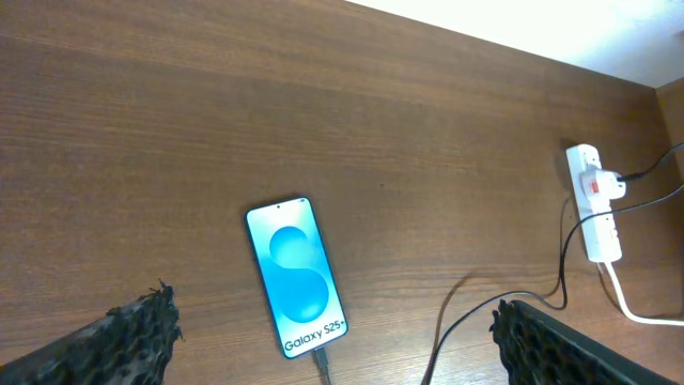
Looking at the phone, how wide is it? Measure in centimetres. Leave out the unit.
7.2

